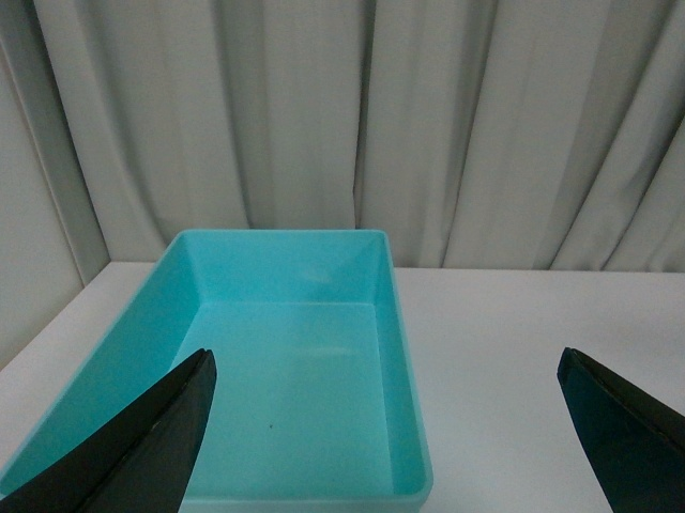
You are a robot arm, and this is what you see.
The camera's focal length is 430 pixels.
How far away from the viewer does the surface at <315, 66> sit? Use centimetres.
Approx. 45.2 centimetres.
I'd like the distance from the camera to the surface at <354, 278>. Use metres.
Approx. 0.515 metres.
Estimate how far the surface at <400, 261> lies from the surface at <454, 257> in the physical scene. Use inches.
Approx. 2.9 inches.
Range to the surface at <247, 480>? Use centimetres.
Approx. 33.3 centimetres.
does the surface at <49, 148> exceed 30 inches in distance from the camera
Nope.
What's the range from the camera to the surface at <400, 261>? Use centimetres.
Approx. 61.2 centimetres.
